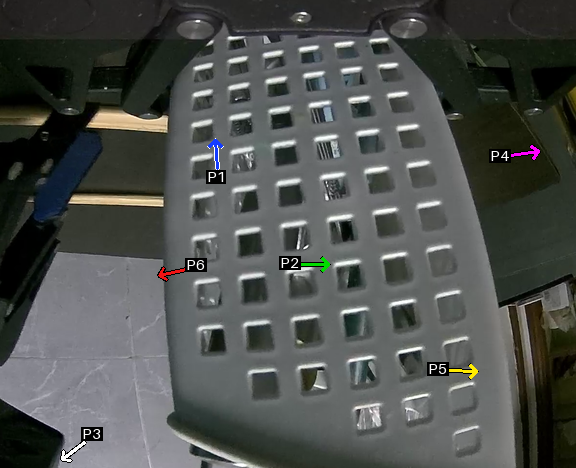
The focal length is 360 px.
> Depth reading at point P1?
84mm.
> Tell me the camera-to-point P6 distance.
521mm.
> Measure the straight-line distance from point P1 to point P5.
Around 77mm, point to point.
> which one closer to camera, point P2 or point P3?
The closer one is point P2.
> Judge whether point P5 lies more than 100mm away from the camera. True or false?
False.
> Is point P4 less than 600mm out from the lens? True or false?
True.
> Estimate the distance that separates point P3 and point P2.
It's about 502mm.
